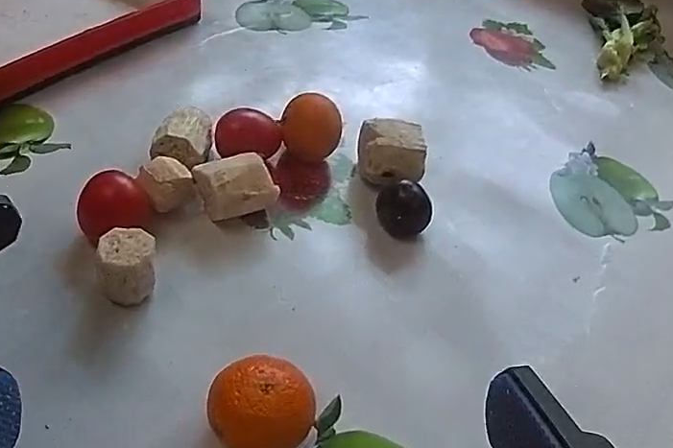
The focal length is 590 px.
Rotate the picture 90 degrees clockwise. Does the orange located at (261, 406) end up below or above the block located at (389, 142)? Above
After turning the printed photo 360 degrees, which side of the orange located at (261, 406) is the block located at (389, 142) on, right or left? Right
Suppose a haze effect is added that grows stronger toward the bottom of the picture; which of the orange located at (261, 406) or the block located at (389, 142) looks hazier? The orange
